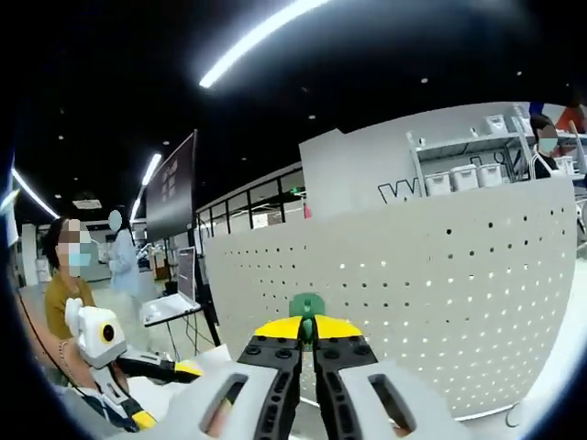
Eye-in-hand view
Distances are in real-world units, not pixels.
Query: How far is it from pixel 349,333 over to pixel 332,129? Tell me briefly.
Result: As the crow flies, pixel 349,333 to pixel 332,129 is 315.8 cm.
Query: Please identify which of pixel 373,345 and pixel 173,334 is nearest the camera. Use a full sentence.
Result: When pixel 373,345 and pixel 173,334 are compared by distance to the camera, the closer is pixel 373,345.
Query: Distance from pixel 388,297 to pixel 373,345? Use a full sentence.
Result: Taking depth into account, pixel 373,345 and pixel 388,297 are 7.5 cm apart.
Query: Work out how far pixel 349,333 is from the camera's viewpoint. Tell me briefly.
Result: The distance between the lens and pixel 349,333 is 8.3 cm.
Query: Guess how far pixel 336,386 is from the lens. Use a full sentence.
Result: Relative to the camera, pixel 336,386 sits at a depth of 4.7 cm.
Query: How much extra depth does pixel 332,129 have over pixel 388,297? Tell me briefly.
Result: Relative to pixel 388,297, pixel 332,129 is further back by 258.9 cm.
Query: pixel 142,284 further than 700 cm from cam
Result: No.
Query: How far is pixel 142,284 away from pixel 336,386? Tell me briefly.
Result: distance from pixel 142,284 to pixel 336,386 is roughly 453.1 cm
